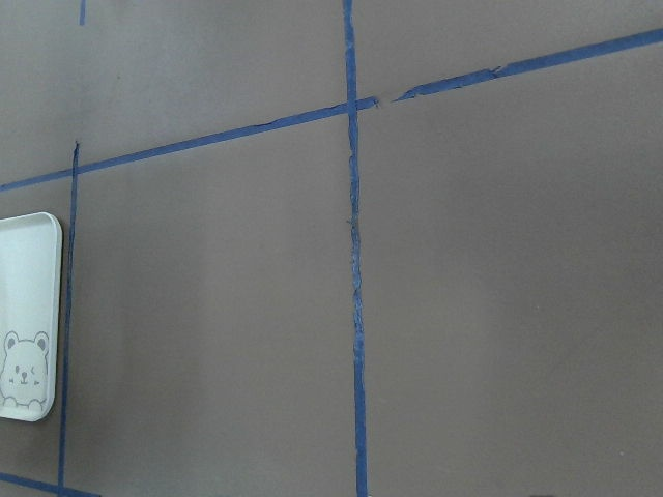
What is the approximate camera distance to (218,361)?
0.49m

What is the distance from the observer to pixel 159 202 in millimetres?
552

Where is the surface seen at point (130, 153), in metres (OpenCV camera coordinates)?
(-0.247, -0.114, 0.584)

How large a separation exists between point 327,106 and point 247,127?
0.314ft

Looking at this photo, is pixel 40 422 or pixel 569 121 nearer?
pixel 569 121

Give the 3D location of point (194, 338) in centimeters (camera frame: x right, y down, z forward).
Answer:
(-14.7, 9.7, 50.8)

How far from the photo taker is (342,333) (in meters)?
0.43

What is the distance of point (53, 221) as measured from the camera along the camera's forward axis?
622 millimetres

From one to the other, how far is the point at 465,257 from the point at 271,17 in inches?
12.85

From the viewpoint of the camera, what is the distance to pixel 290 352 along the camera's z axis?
0.45 metres

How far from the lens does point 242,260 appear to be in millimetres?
490

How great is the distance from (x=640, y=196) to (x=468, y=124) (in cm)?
13.8

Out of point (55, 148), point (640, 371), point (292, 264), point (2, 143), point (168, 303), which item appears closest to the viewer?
point (640, 371)

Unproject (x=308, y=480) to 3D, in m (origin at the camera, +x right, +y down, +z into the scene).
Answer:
(-0.022, 0.211, 0.431)

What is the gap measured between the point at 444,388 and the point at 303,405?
134 millimetres

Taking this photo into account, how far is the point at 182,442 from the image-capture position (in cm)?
50.0

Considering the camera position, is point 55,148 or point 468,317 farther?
point 55,148

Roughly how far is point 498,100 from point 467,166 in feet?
0.19

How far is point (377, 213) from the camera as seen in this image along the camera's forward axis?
16.82 inches

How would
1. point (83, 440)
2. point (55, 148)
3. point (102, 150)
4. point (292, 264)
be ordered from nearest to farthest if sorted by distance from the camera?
point (292, 264), point (83, 440), point (102, 150), point (55, 148)

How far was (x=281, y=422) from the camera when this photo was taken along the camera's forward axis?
45.0 cm

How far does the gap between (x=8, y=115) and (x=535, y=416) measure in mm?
799
